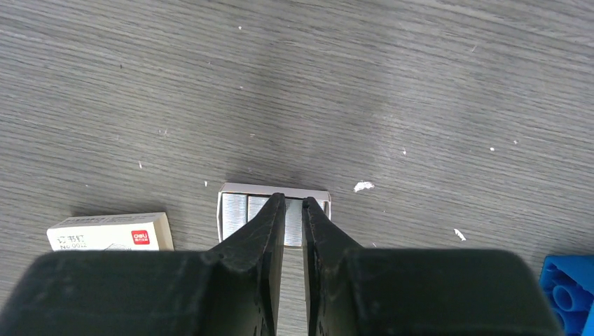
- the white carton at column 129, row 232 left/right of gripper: left
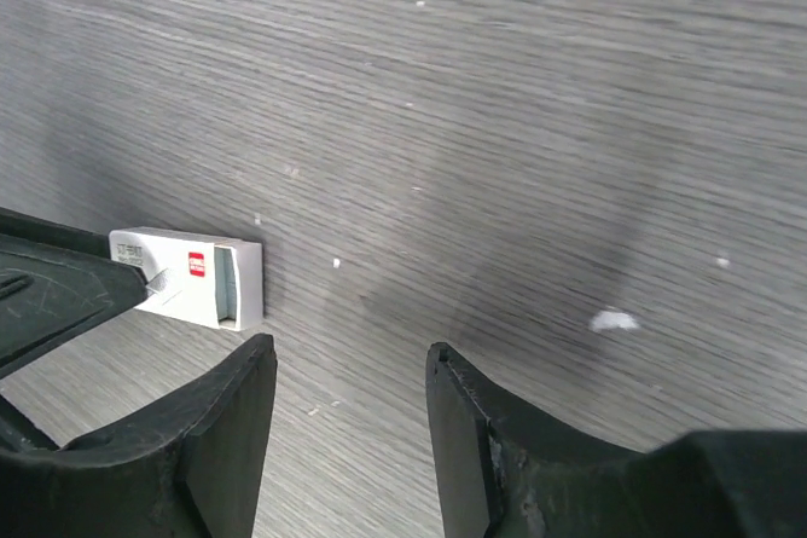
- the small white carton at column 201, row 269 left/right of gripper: left
